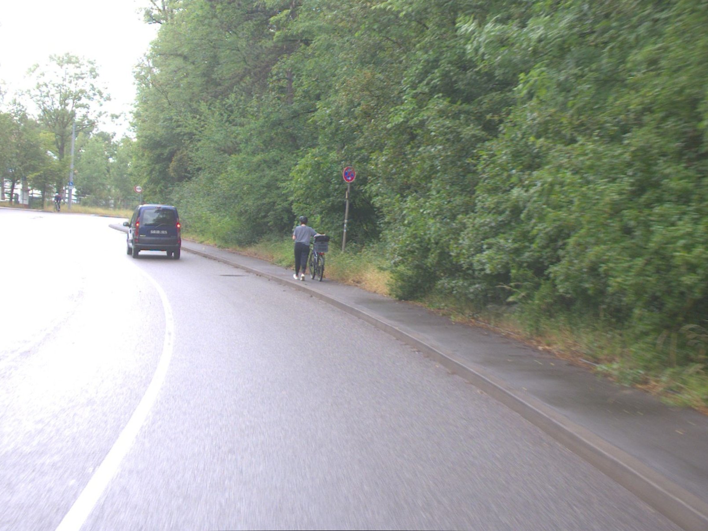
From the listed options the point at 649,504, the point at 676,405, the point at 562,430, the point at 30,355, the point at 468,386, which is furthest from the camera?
the point at 30,355

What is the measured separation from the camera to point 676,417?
1165cm

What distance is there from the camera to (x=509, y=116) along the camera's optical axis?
21216 mm

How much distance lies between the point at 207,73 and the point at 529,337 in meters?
50.3

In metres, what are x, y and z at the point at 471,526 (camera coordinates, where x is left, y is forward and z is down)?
(-0.61, 7.93, 1.35)

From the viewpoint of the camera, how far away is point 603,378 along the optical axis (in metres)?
14.6

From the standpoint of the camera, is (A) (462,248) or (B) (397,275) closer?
(A) (462,248)

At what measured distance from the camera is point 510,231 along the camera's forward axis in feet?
69.3

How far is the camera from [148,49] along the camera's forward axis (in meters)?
70.5

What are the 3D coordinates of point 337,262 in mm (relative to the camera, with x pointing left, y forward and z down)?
(409, 37008, -68)

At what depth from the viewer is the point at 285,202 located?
5009 cm

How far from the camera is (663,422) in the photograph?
1157 cm

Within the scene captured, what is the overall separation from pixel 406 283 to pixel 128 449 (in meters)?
18.6

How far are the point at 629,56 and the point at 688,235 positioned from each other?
393 centimetres

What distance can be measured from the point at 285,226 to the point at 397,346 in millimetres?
37415

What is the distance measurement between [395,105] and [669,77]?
44.2ft

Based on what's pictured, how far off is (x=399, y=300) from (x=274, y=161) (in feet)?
78.8

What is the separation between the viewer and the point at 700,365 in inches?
557

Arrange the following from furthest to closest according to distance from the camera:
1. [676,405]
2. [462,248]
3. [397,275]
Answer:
[397,275]
[462,248]
[676,405]

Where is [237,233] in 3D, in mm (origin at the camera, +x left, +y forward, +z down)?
(4665, 60721, -1263)

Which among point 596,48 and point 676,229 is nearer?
point 676,229

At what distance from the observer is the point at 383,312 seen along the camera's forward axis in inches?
959

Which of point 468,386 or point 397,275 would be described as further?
point 397,275
